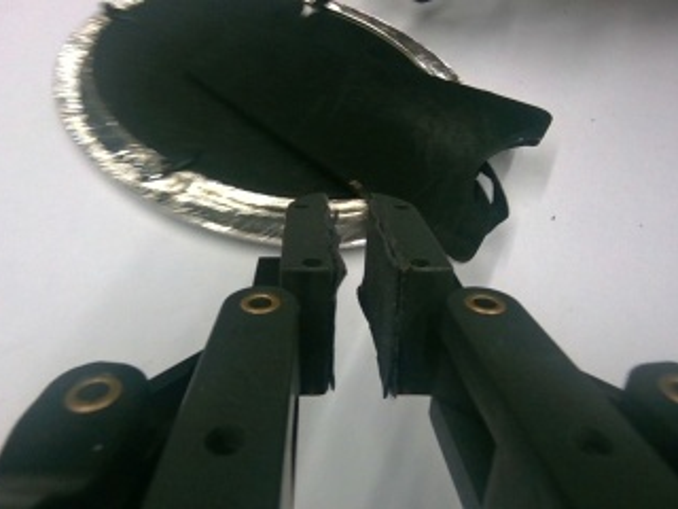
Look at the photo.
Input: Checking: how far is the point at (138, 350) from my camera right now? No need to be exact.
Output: about 0.13 m
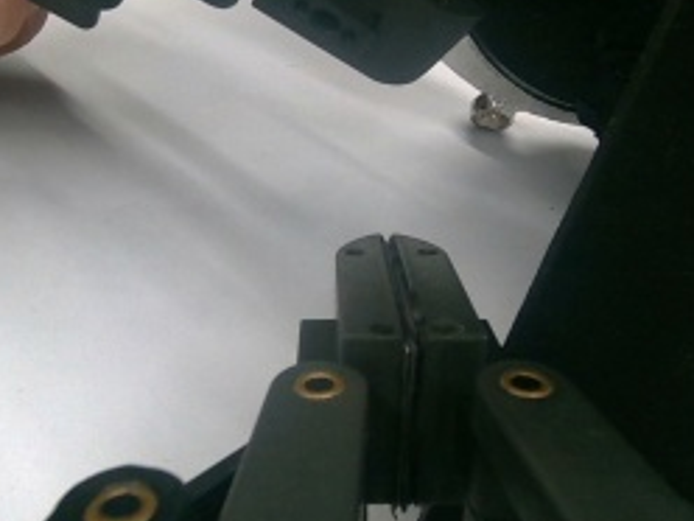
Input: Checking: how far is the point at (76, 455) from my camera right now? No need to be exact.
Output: about 0.12 m
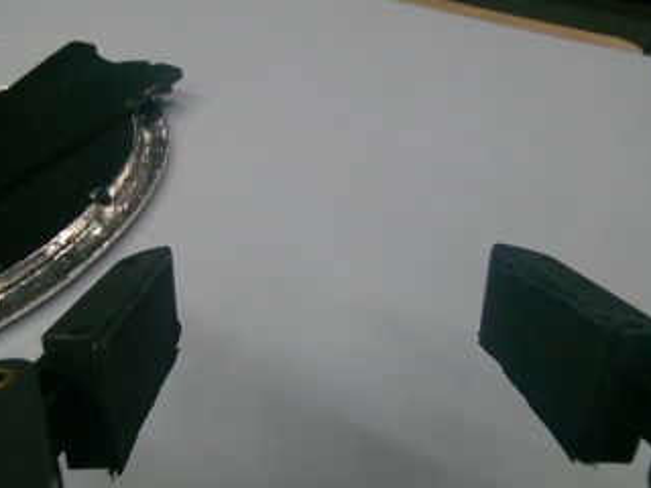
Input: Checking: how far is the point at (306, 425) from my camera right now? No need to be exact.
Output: about 0.13 m
